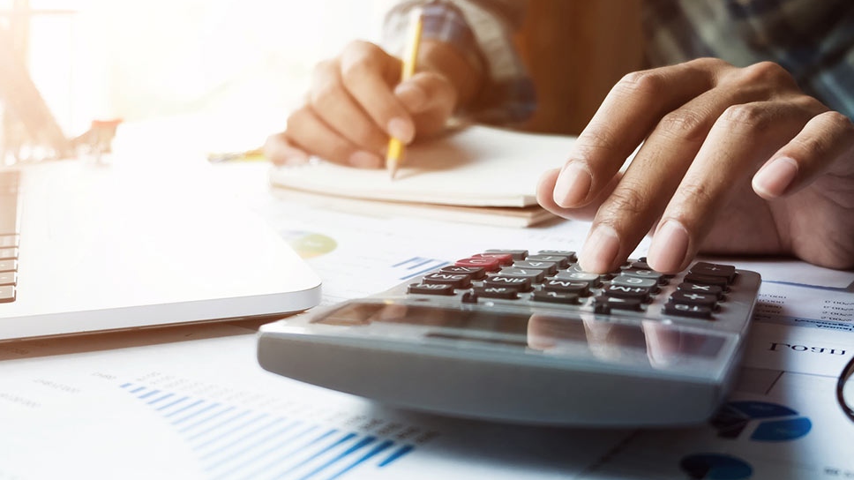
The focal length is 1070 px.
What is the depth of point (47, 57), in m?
0.693
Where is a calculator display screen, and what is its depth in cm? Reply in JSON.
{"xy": [545, 335], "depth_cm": 29.9}
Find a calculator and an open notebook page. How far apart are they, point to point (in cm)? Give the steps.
Calculator: at (534, 342), depth ≈ 29.1 cm
Open notebook page: at (445, 171), depth ≈ 65.2 cm
Gap in the image plane ≈ 8.3 cm
Depth gap = 65.2 − 29.1 = 36.1 cm
Straight-line distance = √(gap in the image plane² + depth gap²) = √(8.3² + 36.1²) = 37.0 cm
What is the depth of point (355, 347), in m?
0.292
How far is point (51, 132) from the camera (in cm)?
71.5
